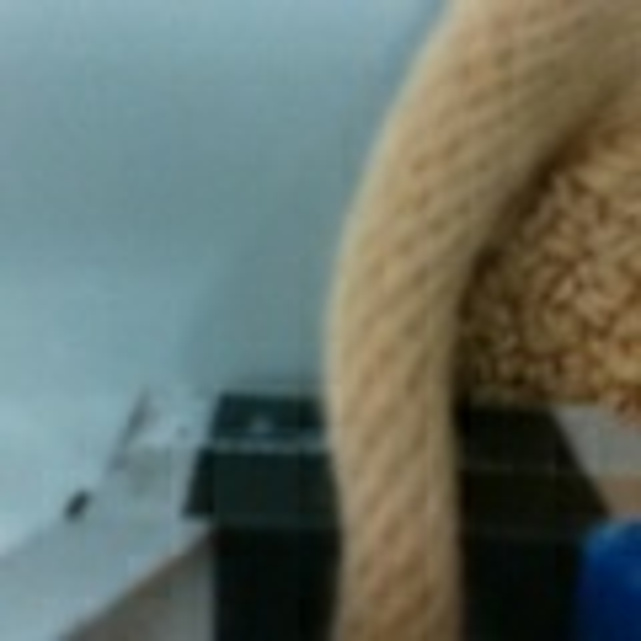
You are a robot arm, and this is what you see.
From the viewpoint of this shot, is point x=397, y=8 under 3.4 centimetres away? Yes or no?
no

